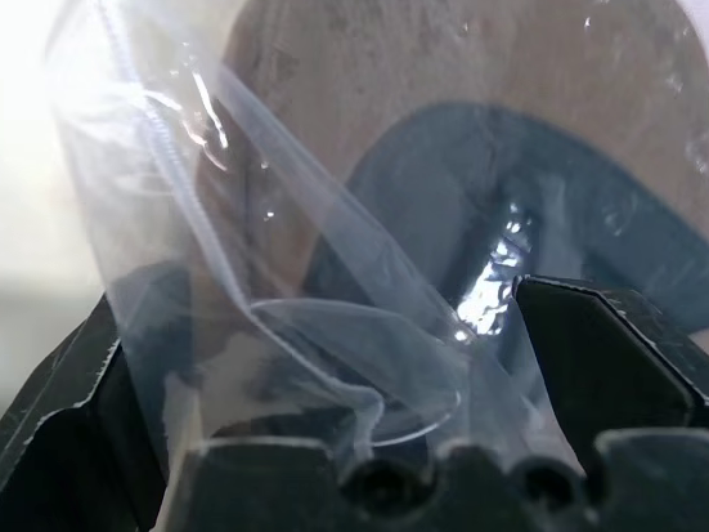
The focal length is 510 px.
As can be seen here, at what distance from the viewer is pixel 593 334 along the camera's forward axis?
7.9cm

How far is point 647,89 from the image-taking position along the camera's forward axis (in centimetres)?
17.2

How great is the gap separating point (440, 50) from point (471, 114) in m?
0.019

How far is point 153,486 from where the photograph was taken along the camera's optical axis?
69 millimetres

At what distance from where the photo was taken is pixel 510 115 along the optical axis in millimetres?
153

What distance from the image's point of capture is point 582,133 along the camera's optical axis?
163mm

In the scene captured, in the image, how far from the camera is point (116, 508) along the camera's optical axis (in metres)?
0.064

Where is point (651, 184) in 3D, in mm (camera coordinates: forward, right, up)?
(171, 98, 27)

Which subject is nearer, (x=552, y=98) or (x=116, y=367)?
(x=116, y=367)

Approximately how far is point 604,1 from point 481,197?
0.272 ft

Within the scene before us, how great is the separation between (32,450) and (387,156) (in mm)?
100

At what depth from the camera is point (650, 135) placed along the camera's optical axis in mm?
172

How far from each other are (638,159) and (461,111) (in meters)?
0.069

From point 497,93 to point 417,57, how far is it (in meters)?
0.030

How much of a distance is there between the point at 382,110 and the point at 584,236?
0.077m

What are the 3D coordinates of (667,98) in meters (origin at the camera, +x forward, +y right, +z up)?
(0.174, 0.105, 0.057)

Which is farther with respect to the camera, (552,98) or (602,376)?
(552,98)

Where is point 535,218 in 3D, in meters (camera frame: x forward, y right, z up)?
(0.152, 0.054, 0.014)

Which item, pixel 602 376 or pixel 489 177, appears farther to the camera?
pixel 489 177

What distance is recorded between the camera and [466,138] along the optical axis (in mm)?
144

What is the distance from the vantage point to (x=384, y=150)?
0.129 m
